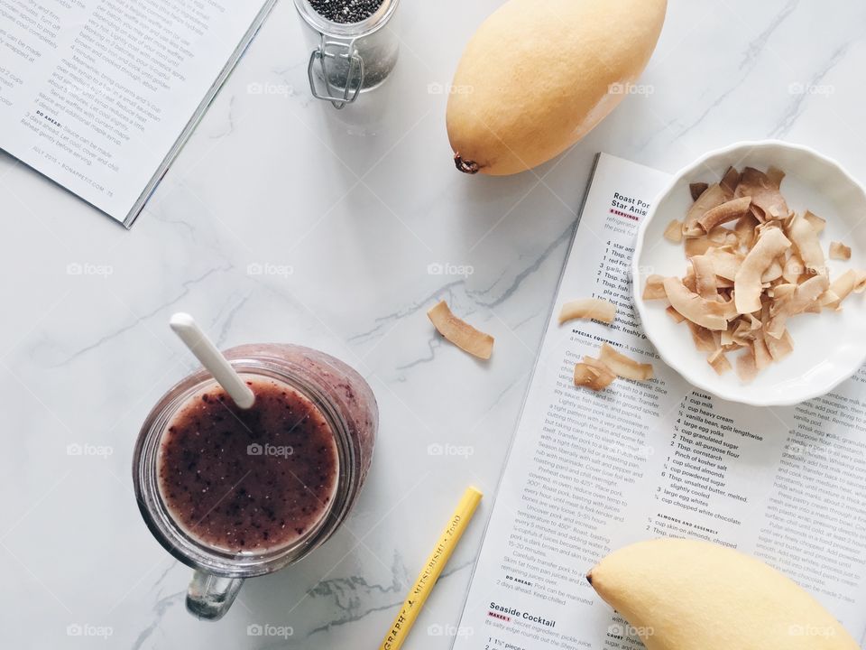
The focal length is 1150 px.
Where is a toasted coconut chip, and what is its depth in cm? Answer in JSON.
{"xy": [757, 269], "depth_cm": 45.2}
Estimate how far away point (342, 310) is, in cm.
47.6
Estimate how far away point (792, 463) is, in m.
0.470
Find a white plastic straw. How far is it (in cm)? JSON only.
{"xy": [212, 359], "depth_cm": 35.8}
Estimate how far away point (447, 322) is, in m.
0.473
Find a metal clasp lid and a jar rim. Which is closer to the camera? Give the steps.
Metal clasp lid: at (350, 72), depth: about 44.2 cm
Jar rim: at (185, 537), depth: about 40.2 cm
Comparison: 40.2 < 44.2
Answer: jar rim
